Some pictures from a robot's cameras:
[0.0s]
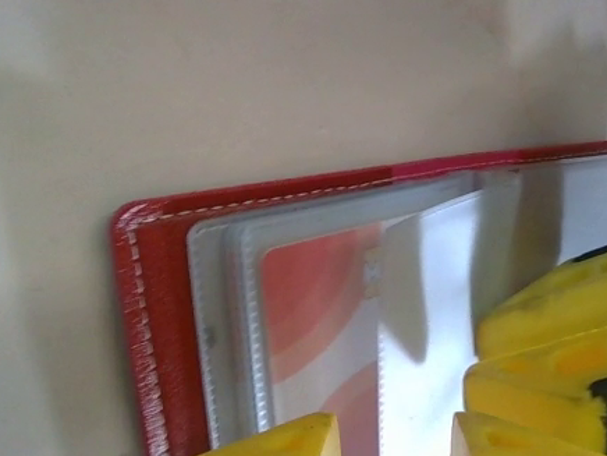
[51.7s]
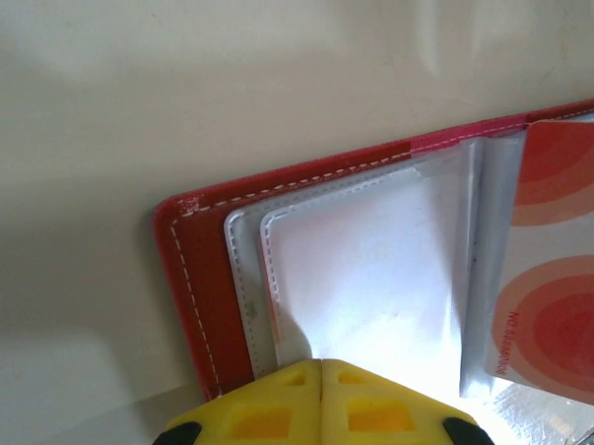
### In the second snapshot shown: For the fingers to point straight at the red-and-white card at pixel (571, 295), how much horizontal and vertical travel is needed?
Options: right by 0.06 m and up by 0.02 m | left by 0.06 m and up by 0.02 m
right by 0.06 m and up by 0.02 m

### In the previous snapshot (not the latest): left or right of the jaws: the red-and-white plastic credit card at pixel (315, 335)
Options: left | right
left

